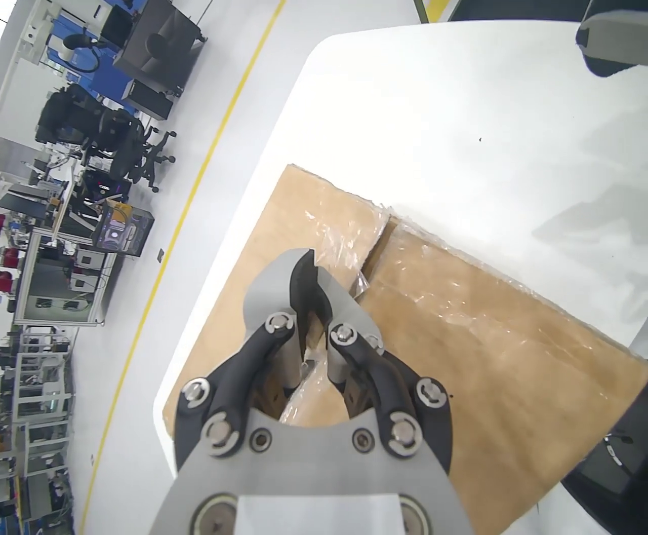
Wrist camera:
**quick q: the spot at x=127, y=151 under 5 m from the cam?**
yes

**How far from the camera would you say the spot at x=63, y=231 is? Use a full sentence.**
The camera is separated from the spot at x=63, y=231 by 2.376 m.

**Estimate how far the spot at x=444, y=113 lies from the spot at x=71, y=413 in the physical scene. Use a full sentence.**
The straight-line distance between the spot at x=71, y=413 and the spot at x=444, y=113 is 5.684 m.

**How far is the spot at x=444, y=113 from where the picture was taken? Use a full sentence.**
The spot at x=444, y=113 has a depth from the camera of 0.304 m.

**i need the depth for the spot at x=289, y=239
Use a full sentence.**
Along the camera's viewing axis, the spot at x=289, y=239 is 0.165 m out.

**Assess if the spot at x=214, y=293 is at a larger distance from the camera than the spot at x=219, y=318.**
yes

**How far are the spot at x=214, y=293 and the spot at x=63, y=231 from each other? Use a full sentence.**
The actual distance between the spot at x=214, y=293 and the spot at x=63, y=231 is close to 3.089 m.

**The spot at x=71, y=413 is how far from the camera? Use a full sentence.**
The range from the camera to the spot at x=71, y=413 is 3.466 m.

